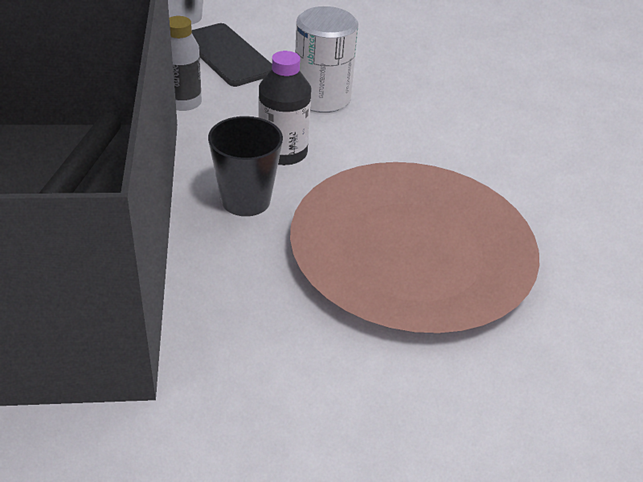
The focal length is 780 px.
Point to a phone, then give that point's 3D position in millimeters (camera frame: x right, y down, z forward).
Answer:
(231, 55), at (-122, -251, 1055)

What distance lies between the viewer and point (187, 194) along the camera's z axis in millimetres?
849

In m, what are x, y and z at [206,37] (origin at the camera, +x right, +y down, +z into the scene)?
(-0.160, -0.282, 1.086)

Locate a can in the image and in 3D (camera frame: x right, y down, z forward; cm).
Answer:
[327,55], at (0.7, -21.8, 92.3)

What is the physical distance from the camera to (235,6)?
1.18m

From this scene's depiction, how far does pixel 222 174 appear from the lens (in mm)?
791

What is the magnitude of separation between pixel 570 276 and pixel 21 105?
63.6 cm

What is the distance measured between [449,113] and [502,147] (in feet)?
0.29

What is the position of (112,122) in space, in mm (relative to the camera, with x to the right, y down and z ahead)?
(-225, -127, 842)

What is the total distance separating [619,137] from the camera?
0.98 meters

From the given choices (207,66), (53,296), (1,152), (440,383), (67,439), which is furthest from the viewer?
(207,66)

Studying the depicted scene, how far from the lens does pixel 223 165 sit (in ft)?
2.55

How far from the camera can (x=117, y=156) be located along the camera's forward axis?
0.89m

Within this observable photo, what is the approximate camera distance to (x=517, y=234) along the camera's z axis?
80.8cm

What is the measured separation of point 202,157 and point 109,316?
1.170 ft

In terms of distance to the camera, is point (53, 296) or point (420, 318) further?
point (420, 318)

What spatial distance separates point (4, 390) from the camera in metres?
0.63

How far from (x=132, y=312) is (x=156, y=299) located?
0.09m

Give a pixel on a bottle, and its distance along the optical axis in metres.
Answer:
(287, 105), 0.843 metres

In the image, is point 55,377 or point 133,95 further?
point 133,95
